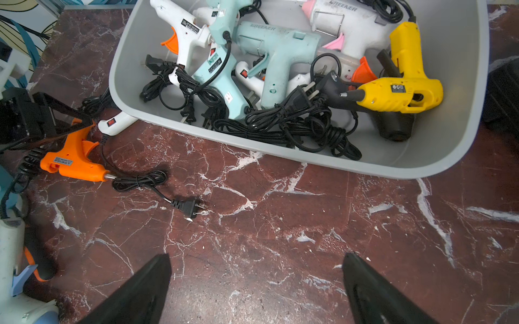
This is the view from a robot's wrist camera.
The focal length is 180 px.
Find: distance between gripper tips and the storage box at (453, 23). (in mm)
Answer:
363 mm.
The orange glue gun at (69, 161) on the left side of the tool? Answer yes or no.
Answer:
Yes.
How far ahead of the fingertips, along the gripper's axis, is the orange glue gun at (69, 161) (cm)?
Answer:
21.7 cm.
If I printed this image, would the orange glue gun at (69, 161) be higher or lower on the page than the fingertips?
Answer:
Higher.
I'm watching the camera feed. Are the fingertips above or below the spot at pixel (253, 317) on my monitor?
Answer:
Above.
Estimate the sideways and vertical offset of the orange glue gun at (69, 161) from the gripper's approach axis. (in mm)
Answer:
326 mm left, then 56 mm down.
